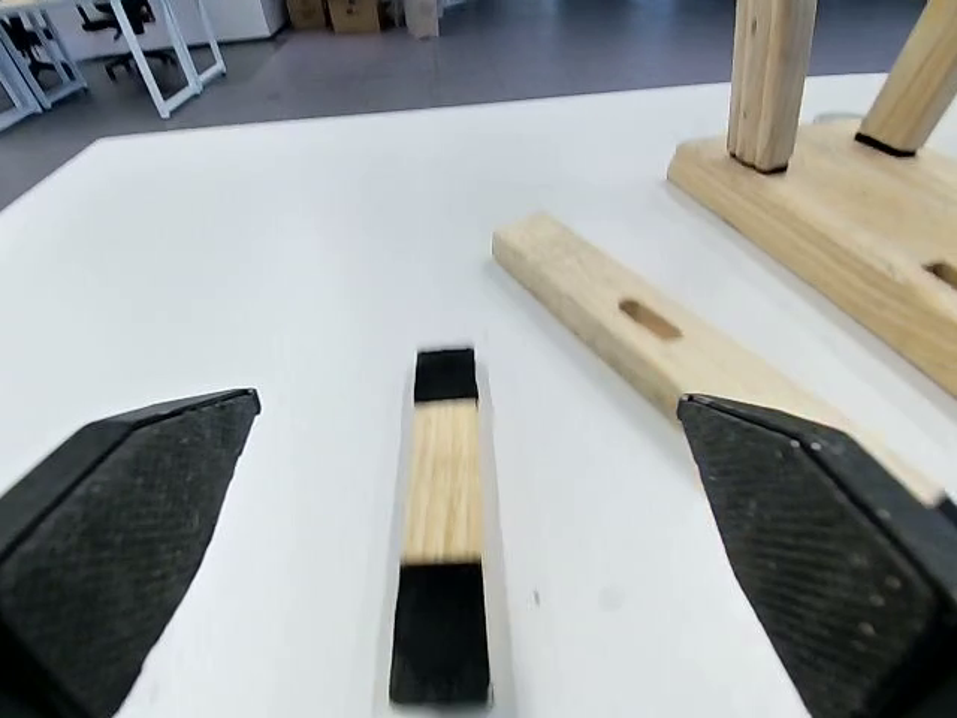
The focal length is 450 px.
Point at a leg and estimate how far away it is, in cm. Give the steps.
Position in the image: (772, 29)
Endpoints: (734, 81), (802, 87)
Span in the image = √((802 − 734)² + (87 − 81)²) = 68 px
True span ≈ 3.5 cm
Distance = focal length × true span / span in the image = 450 × 3.5 / 68 = 23.2 cm
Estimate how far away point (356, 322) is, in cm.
23.0
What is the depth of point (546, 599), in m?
0.134
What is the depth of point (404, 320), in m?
0.229
